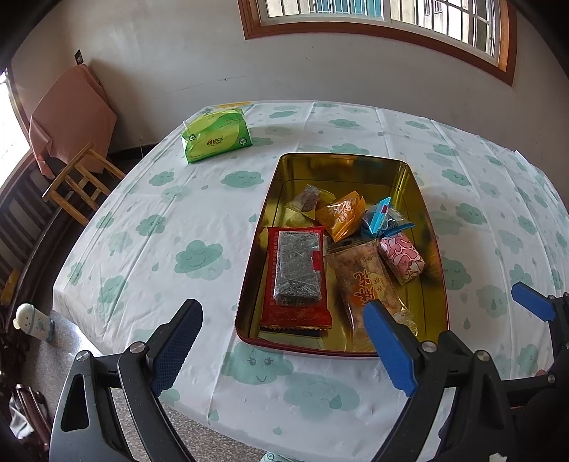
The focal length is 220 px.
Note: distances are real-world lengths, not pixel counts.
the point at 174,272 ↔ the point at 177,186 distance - 17.9 centimetres
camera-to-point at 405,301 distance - 19.5 centimetres
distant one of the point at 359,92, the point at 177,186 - the point at 359,92
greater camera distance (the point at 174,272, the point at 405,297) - the point at 174,272
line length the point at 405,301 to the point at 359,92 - 116.9 centimetres
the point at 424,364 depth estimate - 6.0 centimetres
